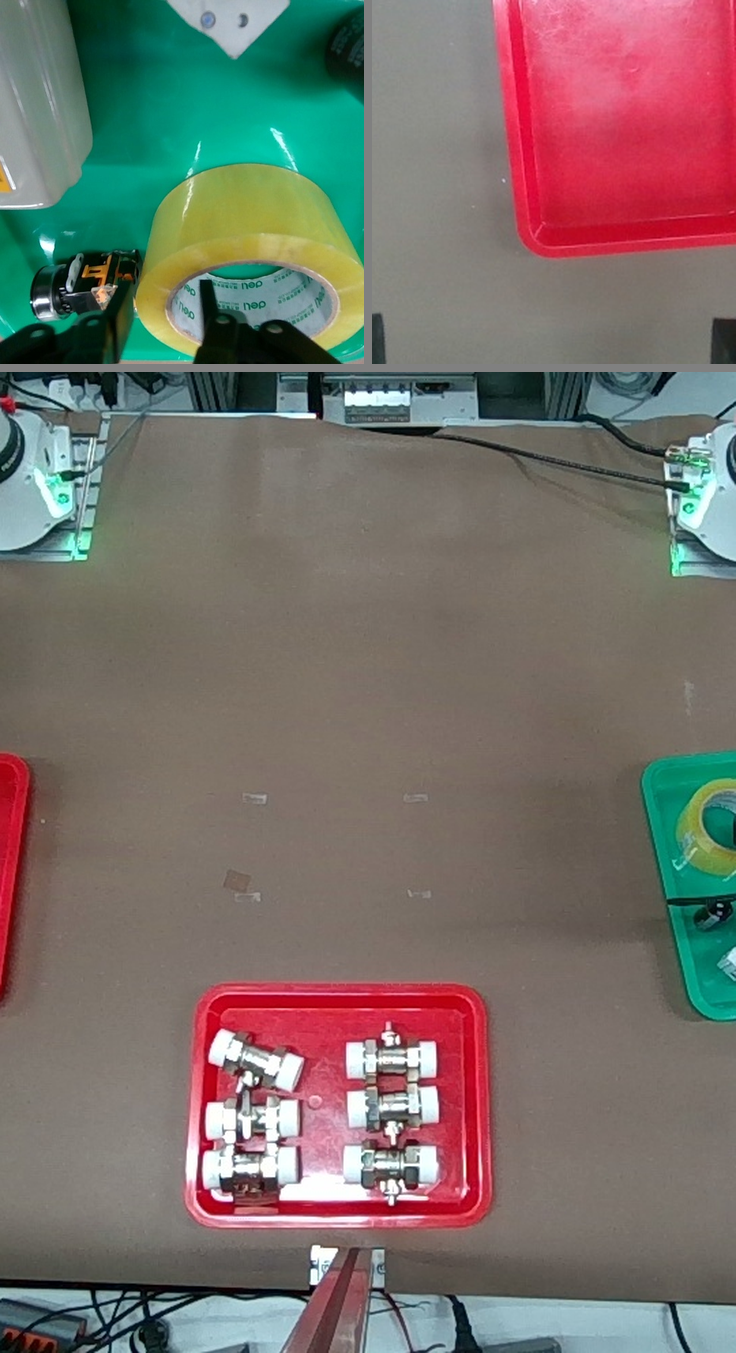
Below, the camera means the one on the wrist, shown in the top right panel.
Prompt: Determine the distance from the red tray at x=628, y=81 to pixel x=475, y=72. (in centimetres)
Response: Somewhere around 16.1 cm.

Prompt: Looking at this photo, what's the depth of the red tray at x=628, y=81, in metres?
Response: It's roughly 0.572 m from the lens.

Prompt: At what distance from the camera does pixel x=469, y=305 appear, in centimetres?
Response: 65.4 cm or so.

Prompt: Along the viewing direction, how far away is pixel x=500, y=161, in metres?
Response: Somewhere near 0.606 m.

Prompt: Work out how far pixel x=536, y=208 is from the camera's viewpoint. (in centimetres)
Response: I'd estimate 60.5 cm.

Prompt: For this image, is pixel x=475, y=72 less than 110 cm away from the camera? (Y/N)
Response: Y

